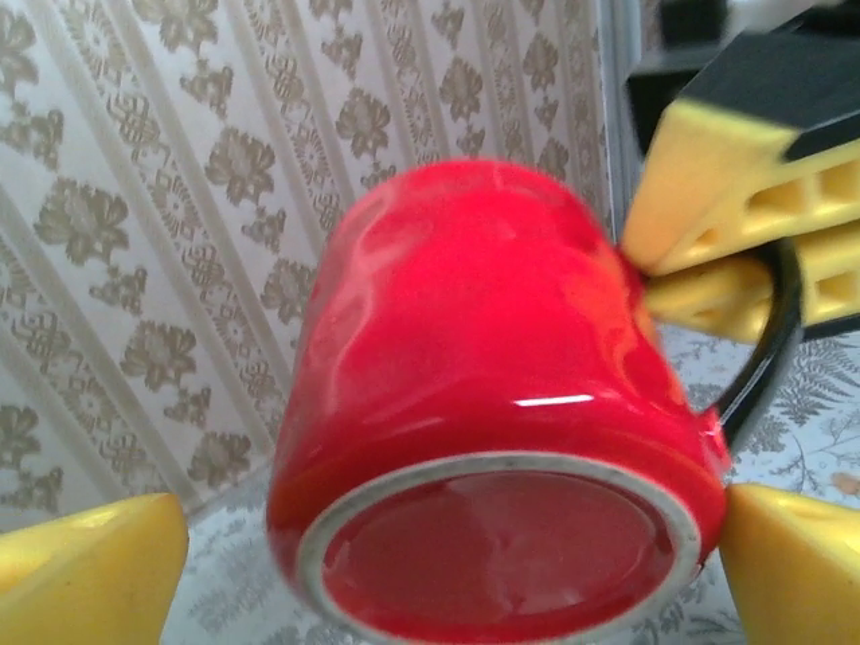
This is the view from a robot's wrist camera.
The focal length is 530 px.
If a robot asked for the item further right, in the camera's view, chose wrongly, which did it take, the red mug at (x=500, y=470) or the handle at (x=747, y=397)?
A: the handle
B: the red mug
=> B
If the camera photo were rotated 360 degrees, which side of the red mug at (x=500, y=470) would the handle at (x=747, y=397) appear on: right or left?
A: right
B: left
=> A
